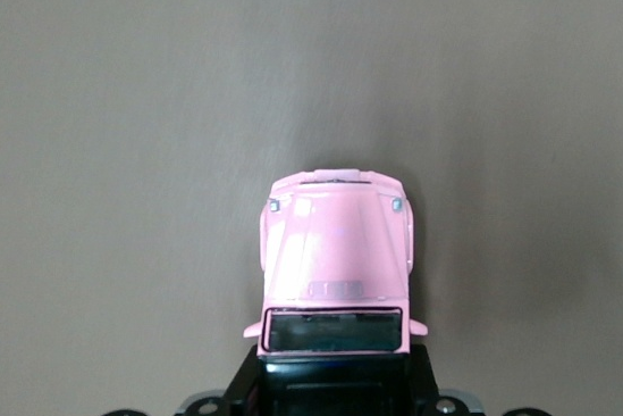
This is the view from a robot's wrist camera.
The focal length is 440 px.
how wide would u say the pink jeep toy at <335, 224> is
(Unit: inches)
1.9 in
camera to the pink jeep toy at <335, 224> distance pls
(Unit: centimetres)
13.3 cm
